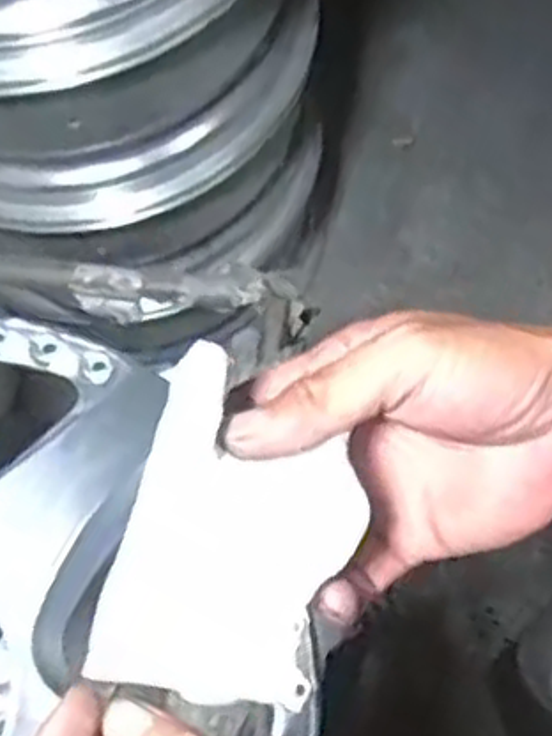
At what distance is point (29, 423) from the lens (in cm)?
102.3

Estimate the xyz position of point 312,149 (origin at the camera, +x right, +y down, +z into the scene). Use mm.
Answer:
(41, -242, 1200)

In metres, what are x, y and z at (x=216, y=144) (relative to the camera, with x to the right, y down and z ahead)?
(-0.057, -0.219, 1.064)

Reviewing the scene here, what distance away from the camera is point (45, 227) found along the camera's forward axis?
104.6cm

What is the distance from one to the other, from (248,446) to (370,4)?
4.497 ft

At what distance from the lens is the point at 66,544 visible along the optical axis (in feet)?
1.844

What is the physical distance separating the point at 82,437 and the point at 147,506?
0.232 m

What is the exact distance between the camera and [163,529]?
0.354 meters

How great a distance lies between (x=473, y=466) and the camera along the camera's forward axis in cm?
37.8

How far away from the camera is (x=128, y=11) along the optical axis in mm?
832

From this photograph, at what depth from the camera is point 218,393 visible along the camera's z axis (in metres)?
0.356

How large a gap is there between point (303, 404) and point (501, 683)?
2.559ft

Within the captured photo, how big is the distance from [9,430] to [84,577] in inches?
19.26

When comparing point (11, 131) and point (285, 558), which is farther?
point (11, 131)

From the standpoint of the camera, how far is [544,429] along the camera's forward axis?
1.193 ft

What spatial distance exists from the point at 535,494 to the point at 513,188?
1066mm

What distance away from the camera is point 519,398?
14.00 inches

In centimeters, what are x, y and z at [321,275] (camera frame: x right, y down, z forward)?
(5.7, -11.7, 136.3)
